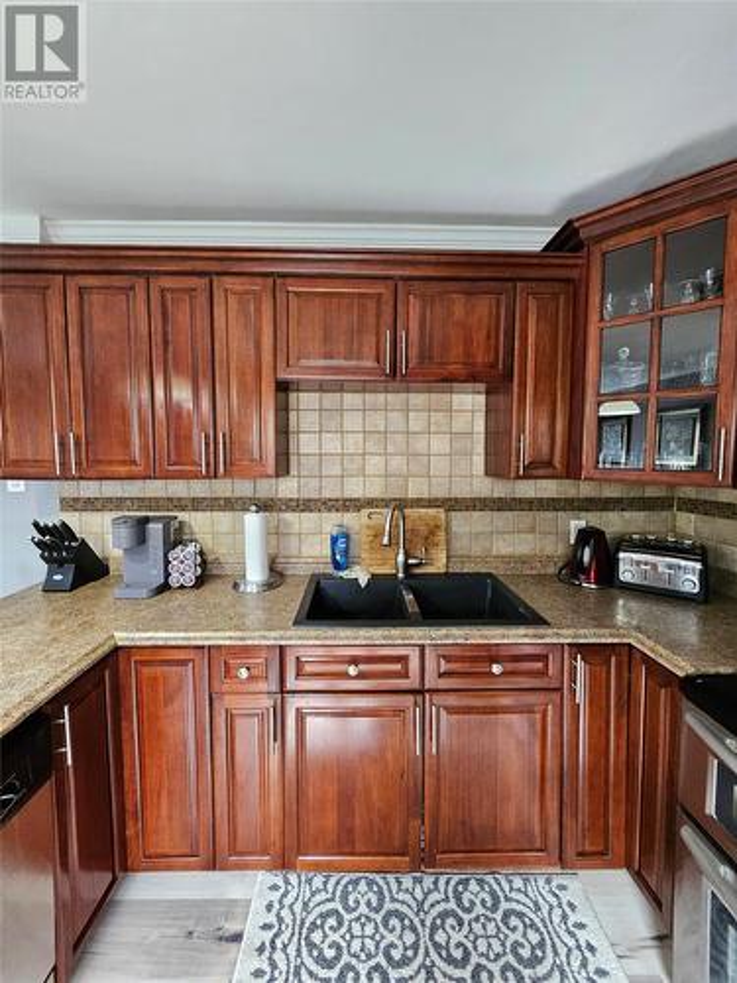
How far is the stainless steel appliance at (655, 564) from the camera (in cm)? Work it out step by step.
Edge pixels: (613, 558), (707, 573)
Real size ~ 38.9 cm
Apparent size = sqrt((707 - 613)**2 + (573 - 558)**2) = 95 px
Focal length ~ 490 px
Distance = focal length * real size / apparent size = 490 * 38.9 / 95 = 200.6 cm
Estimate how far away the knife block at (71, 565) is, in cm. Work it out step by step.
Edge pixels: (42, 589), (102, 559)
Real size ~ 29.1 cm
Apparent size = sqrt((102 - 42)**2 + (589 - 559)**2) = 67 px
Distance = focal length * real size / apparent size = 490 * 29.1 / 67 = 212.8 cm
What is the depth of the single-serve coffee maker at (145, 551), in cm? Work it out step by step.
Edge pixels: (145, 514), (145, 598)
Real size ~ 34.8 cm
Apparent size = 598 - 514 = 84 px
Distance = focal length * real size / apparent size = 490 * 34.8 / 84 = 203.0 cm
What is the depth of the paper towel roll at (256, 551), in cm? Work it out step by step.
Edge pixels: (255, 506), (256, 585)
Real size ~ 33.9 cm
Apparent size = sqrt((256 - 255)**2 + (585 - 506)**2) = 79 px
Distance = focal length * real size / apparent size = 490 * 33.9 / 79 = 210.3 cm
